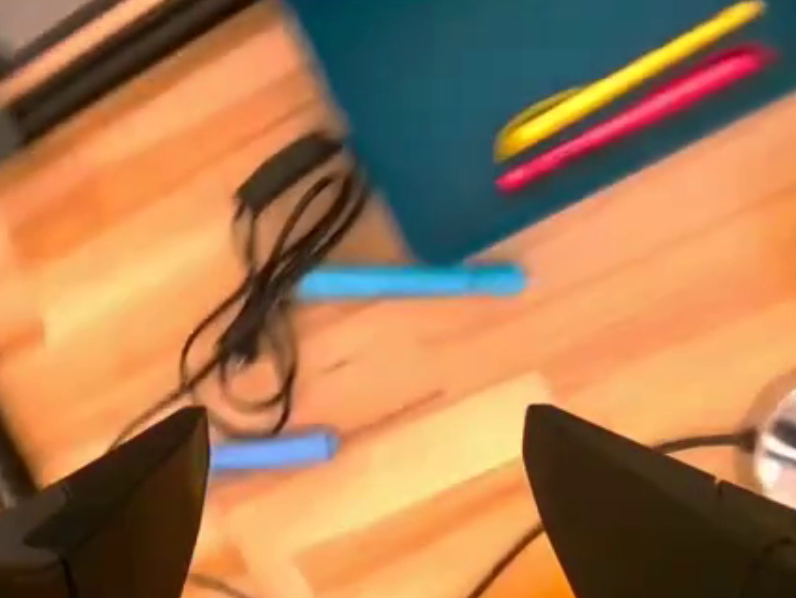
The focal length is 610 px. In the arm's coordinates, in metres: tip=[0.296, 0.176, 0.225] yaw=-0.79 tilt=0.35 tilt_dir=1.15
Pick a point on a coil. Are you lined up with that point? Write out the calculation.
Coil: at (274, 270)
Going straight down, the gripper lands at: (394, 357)
Error right in the image ≈ -0.065 m
Error up in the image ≈ 0.048 m
Image right, in the arm's axes = (cos(yaw), sin(yaw)) = (cos(-0.79), sin(-0.79)) = (0.704, -0.710)
Image up, in the arm's axes = (-sin(yaw), cos(yaw)) = (0.710, 0.704)
Move = error right · image right + error up · image up = -0.065 · (0.704, -0.710) + 0.048 · (0.710, 0.704) = (-0.012, 0.080) m
Goal = tip + move = (0.296, 0.176) + (-0.012, 0.080) = (0.284, 0.256) m
Length of the move = √((-0.012)² + 0.080²) = 0.081 m
Lined up (within 0.02 m)? 0.081 ≥ 0.02, so no
